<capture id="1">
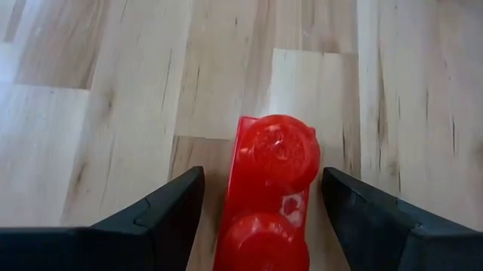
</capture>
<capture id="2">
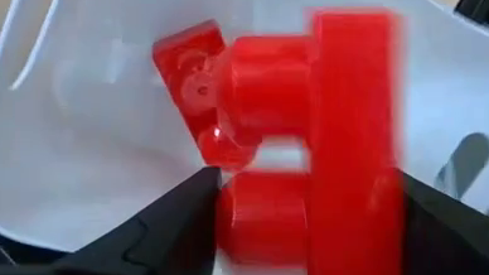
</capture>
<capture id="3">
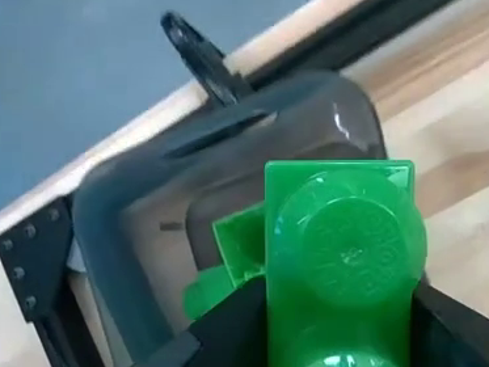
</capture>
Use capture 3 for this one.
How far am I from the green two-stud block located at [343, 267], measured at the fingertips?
3.2cm
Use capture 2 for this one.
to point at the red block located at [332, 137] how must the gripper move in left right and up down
Right by 0.4cm and up by 2.3cm
